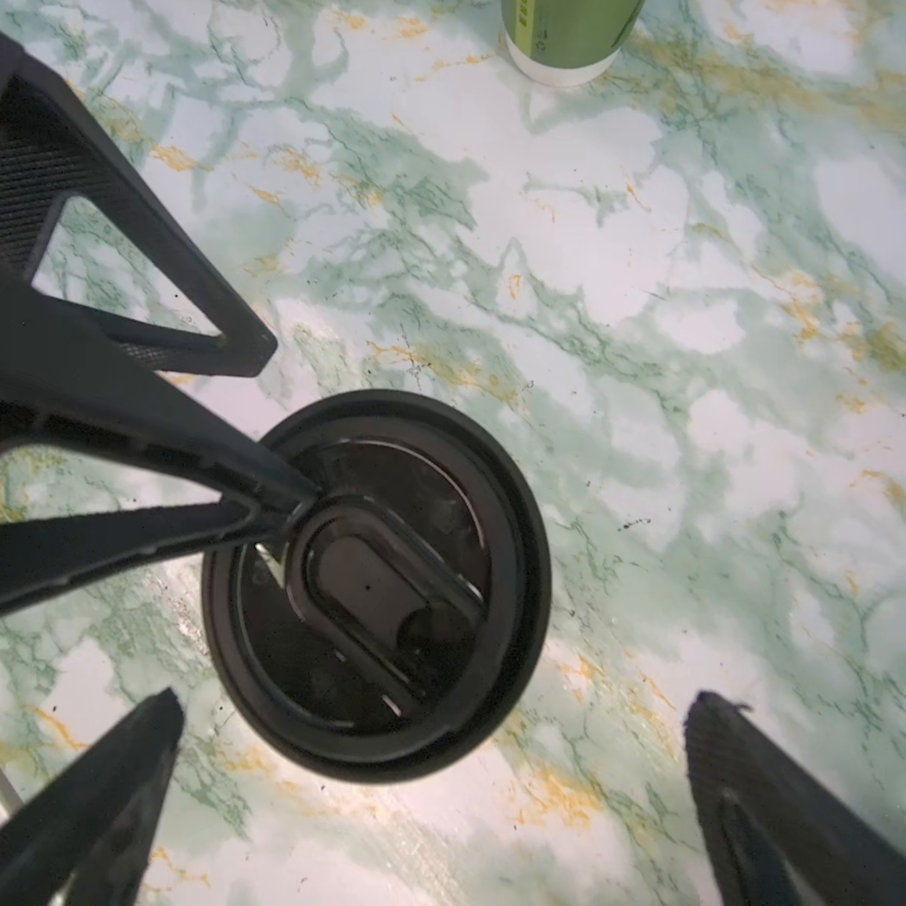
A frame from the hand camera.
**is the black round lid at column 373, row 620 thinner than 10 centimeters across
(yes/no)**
yes

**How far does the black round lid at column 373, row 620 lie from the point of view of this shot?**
11.9 centimeters

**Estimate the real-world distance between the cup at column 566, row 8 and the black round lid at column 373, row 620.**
24.2 centimeters

